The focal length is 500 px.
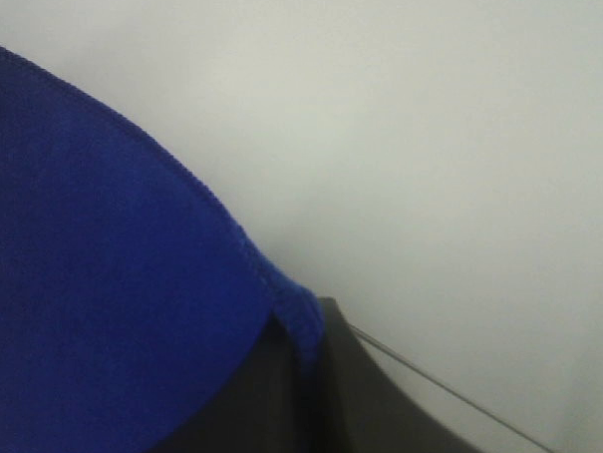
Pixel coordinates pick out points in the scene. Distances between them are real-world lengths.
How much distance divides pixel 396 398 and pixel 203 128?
259mm

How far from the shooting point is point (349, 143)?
0.310m

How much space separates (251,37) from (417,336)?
23.2cm

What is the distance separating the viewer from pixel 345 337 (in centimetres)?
9.8

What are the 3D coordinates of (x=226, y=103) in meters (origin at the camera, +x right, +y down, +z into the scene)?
(-0.048, -0.080, 0.320)

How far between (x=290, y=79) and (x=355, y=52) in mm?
53

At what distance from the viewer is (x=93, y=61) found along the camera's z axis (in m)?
0.329

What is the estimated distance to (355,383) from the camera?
8.2 cm

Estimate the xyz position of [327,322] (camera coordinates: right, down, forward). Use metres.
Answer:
(0.005, 0.020, 0.105)

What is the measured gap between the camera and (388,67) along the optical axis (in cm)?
34.1

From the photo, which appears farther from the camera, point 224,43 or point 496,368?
point 224,43

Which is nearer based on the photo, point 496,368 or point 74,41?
point 496,368

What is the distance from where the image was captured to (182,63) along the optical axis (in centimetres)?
33.4

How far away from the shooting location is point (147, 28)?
34.7cm

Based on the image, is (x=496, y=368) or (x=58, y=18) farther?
(x=58, y=18)

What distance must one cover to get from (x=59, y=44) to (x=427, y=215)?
0.268m

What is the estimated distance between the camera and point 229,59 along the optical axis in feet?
1.108
